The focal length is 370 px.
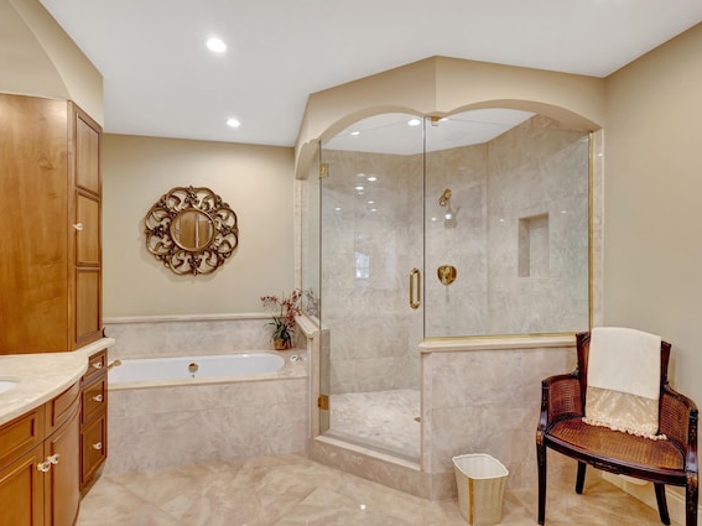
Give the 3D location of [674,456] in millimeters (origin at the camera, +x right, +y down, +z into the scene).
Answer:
(1508, 902, 1770)

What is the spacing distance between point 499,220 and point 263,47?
2.29 meters

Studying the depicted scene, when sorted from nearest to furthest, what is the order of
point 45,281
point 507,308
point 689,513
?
point 689,513
point 45,281
point 507,308

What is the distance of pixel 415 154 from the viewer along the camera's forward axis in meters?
3.09

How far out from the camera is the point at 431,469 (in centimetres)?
224

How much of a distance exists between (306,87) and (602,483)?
10.9ft

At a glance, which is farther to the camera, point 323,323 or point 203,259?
point 203,259

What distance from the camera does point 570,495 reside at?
2.30 m

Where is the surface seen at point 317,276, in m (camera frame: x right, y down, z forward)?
(-0.31, 0.13, 3.45)

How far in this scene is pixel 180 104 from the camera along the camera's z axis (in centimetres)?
291

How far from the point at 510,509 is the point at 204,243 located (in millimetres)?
3291

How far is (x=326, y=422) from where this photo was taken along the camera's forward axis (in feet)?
9.13

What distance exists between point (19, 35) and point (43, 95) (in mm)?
295

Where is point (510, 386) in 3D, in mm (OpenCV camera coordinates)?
(1002, 777, 2357)

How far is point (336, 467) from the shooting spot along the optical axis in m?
2.58

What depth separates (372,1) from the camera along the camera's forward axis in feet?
5.77

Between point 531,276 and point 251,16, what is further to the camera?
point 531,276

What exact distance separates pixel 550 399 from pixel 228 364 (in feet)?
8.87

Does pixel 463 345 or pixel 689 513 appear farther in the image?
pixel 463 345

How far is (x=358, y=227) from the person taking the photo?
356 cm

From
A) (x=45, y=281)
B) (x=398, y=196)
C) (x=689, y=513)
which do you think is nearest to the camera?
(x=689, y=513)

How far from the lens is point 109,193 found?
3539 millimetres

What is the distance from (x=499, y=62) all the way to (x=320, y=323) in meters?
2.22
